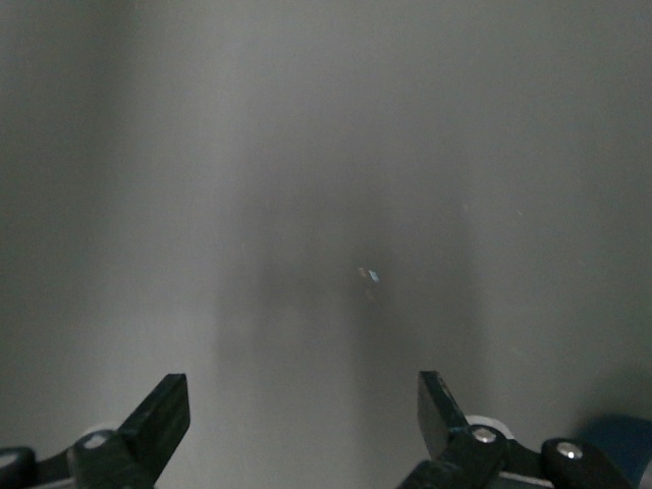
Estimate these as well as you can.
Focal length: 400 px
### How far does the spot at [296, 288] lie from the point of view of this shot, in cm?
roughly 35.9cm

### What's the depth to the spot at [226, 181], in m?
roughly 0.363m

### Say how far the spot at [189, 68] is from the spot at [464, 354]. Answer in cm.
roughly 38.1cm

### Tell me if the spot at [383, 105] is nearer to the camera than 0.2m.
no

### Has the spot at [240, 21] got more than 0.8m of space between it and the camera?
no

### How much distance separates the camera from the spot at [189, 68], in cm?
roughly 37.6cm

